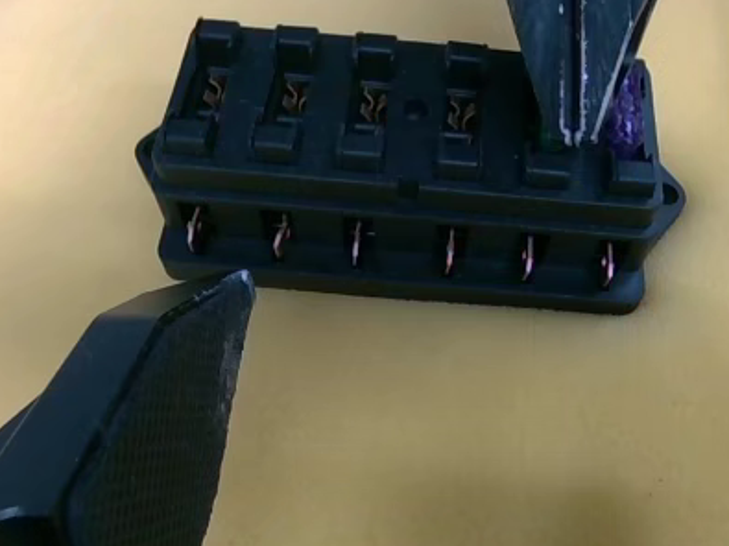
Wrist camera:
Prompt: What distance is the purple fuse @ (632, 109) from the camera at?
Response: 0.118 m.

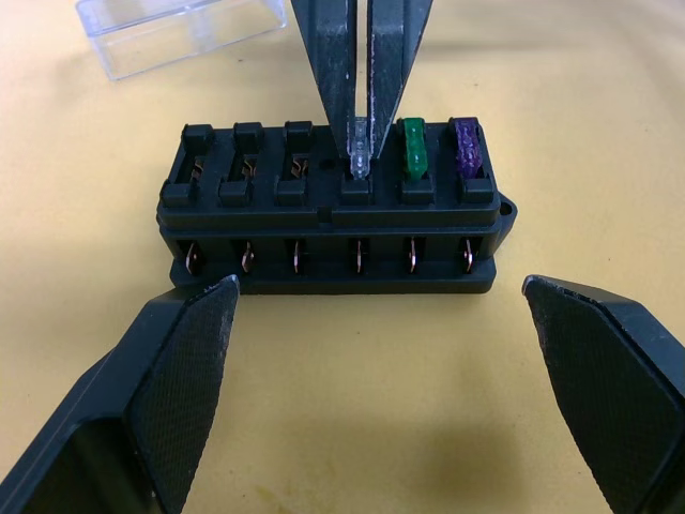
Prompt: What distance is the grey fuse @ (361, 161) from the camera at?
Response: 0.107 m.

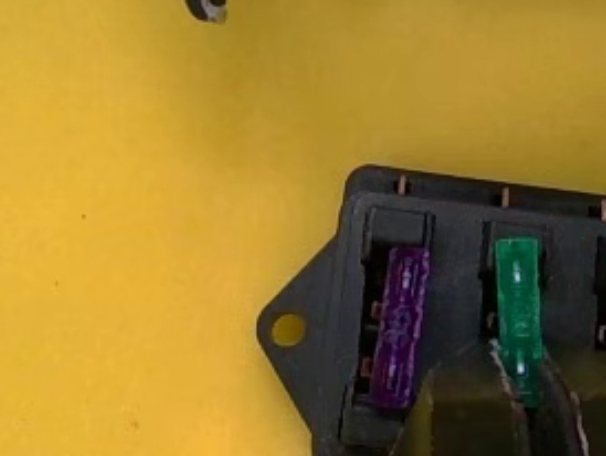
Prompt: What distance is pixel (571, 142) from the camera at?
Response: 0.139 m.

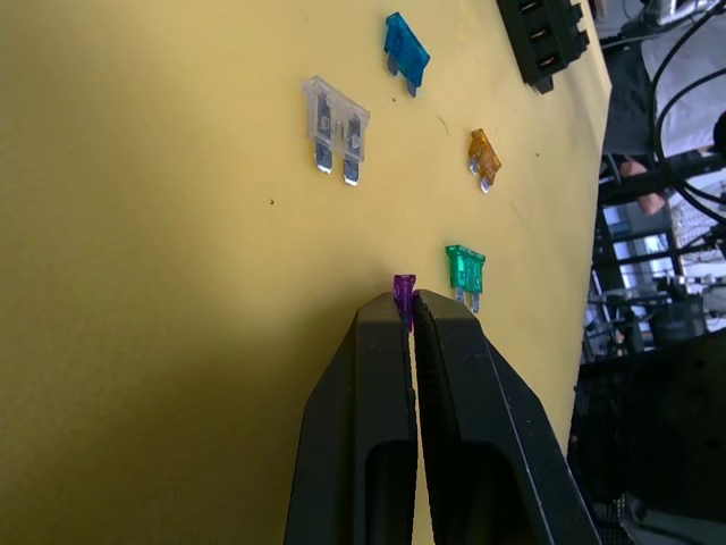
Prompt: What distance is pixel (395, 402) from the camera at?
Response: 0.062 m.

